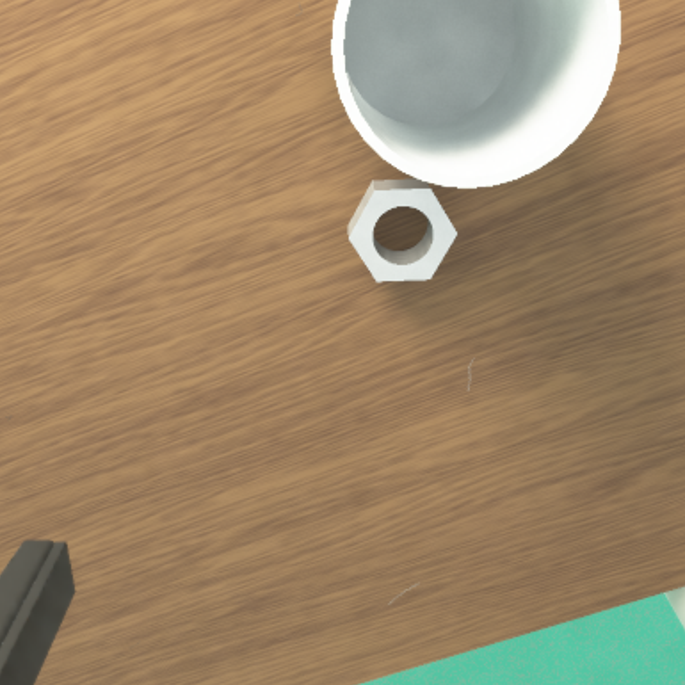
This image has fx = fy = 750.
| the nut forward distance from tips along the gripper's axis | 8.3in |
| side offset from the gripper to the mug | 1.4in to the right |
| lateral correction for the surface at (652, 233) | Right |
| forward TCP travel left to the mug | 8.8in |
